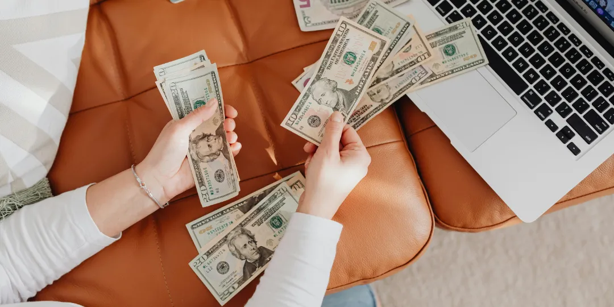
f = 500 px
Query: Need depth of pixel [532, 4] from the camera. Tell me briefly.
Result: It's 57.1 cm away.
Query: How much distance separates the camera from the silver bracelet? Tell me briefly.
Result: 55.2 cm or so.
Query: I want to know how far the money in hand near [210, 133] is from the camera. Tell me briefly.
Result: Estimated at 57.8 cm.
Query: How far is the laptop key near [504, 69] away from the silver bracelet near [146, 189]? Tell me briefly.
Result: About 42.4 cm, straight-line.
